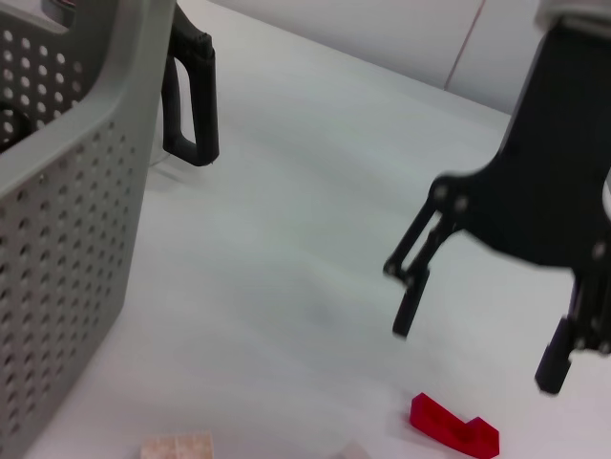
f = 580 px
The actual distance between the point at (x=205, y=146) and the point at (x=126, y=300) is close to 13 cm.
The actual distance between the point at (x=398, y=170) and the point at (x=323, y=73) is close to 19 cm.
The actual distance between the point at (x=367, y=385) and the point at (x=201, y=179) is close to 21 cm.
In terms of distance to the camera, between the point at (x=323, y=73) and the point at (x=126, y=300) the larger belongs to the point at (x=323, y=73).
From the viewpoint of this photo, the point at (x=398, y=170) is 54 cm away.
